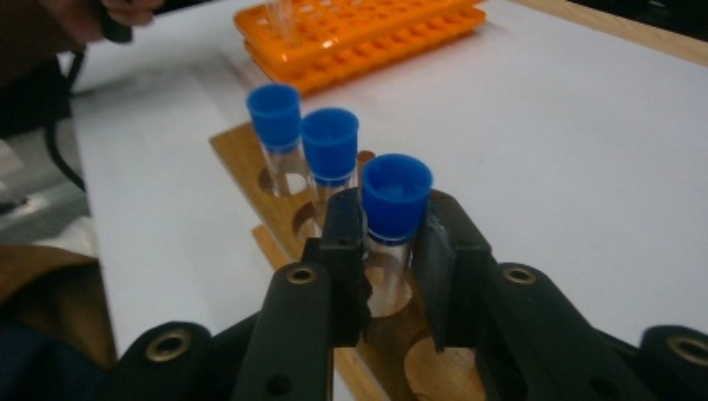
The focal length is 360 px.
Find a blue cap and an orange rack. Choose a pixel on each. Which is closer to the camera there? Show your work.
Blue cap: pixel (396, 177), depth ≈ 8.0 cm
Orange rack: pixel (349, 35), depth ≈ 31.7 cm
Comparison: 8.0 < 31.7
Closer to the camera: blue cap
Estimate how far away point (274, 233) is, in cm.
12.7
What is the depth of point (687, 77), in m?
0.315
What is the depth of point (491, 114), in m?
0.302
